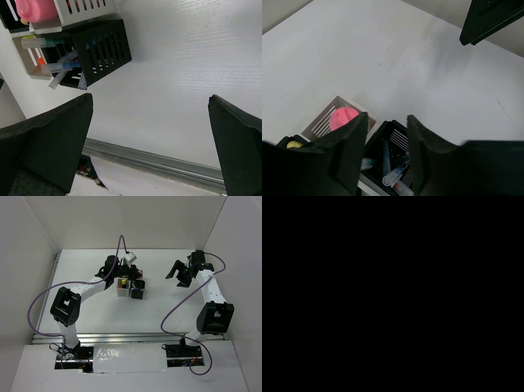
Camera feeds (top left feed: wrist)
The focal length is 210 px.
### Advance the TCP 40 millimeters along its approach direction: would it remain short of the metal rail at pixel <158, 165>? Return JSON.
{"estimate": true}

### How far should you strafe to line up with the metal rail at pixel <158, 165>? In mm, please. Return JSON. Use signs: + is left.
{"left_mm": -6}

